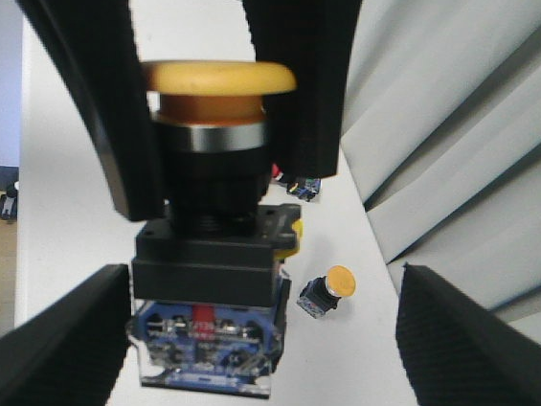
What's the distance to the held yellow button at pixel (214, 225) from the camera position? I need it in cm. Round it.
10
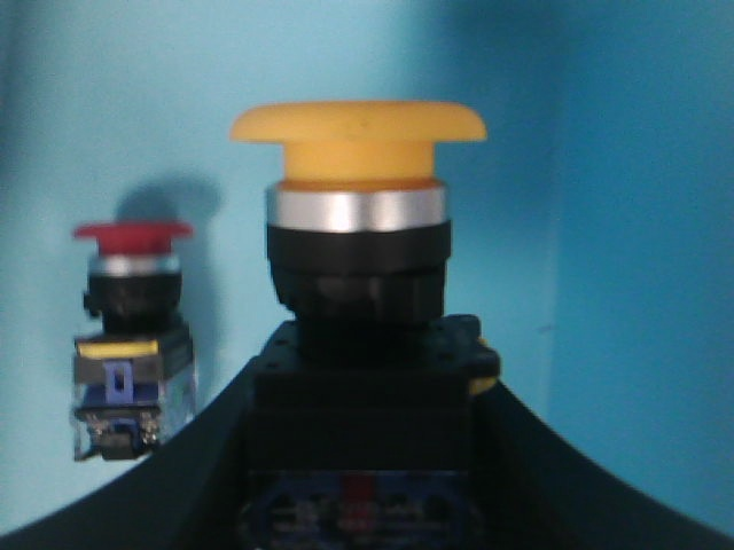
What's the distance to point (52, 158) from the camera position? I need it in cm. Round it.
22
